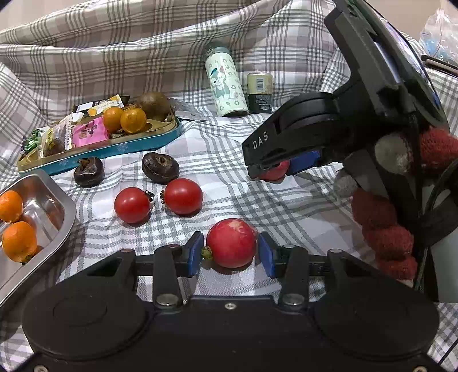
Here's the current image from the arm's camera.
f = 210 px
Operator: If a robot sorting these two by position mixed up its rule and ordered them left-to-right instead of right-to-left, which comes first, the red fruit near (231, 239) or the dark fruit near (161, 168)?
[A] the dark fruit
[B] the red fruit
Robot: A
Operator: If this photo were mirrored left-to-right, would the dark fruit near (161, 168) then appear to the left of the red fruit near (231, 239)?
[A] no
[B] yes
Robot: A
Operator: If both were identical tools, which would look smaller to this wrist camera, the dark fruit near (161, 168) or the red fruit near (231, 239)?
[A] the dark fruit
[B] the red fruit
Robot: A
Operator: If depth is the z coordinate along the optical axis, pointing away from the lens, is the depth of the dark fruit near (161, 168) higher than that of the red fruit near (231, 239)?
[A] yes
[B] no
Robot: A
